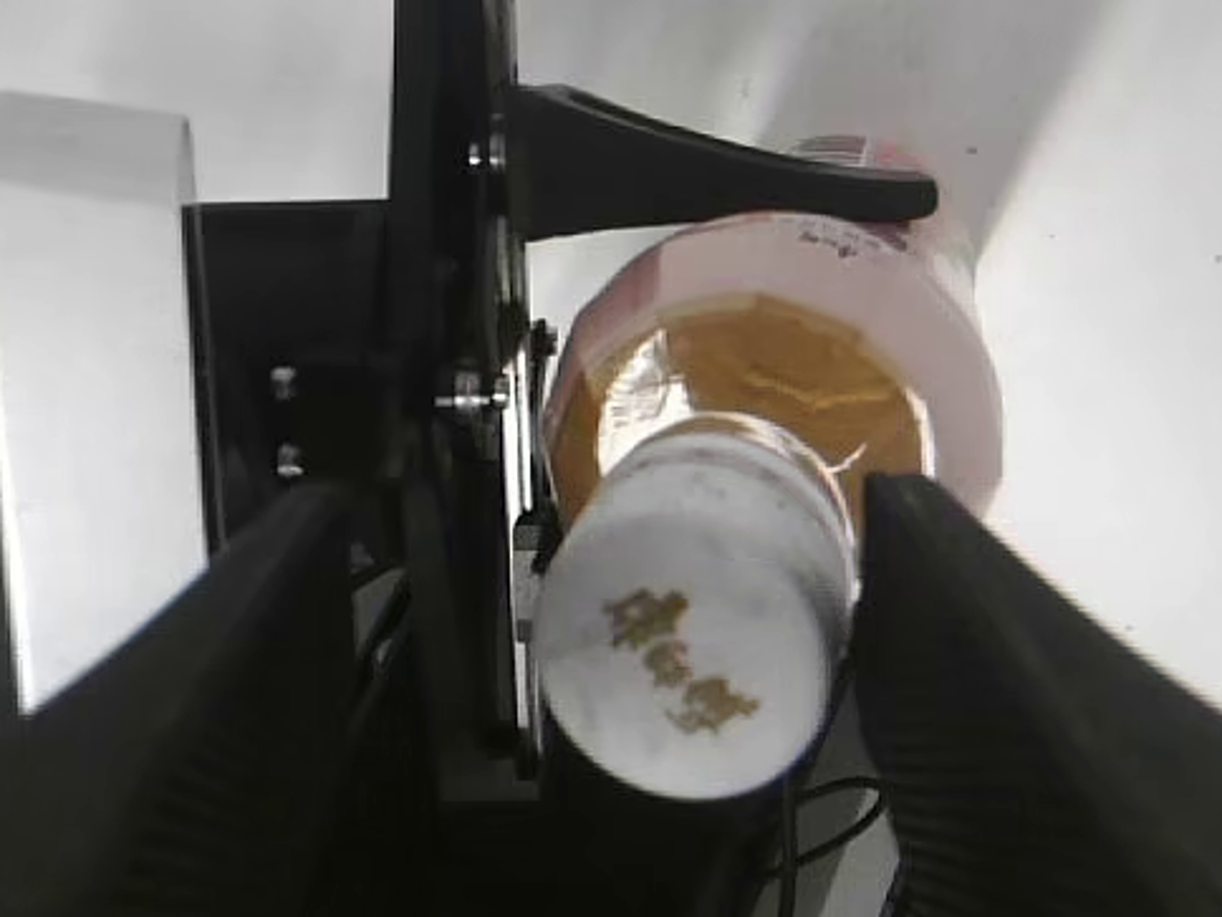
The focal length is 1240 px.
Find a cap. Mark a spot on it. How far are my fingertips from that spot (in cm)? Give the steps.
Where the fingertips would meet: at (607, 570), depth: about 12.1 cm
Cap: at (695, 645), depth: about 11.4 cm
Forward = object depth - fingertip depth = 11.4 - 12.1 = -0.7 cm
Right of the fingertips: about 0.8 cm
Down from the fingertips: about 0.5 cm
Distance = sqrt(forward^2 + right^2 + down^2) = sqrt((-0.7)^2 + 0.8^2 + 0.5^2) = 1.2 cm
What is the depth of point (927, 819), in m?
0.099
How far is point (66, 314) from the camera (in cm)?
13.3
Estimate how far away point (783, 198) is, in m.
0.199
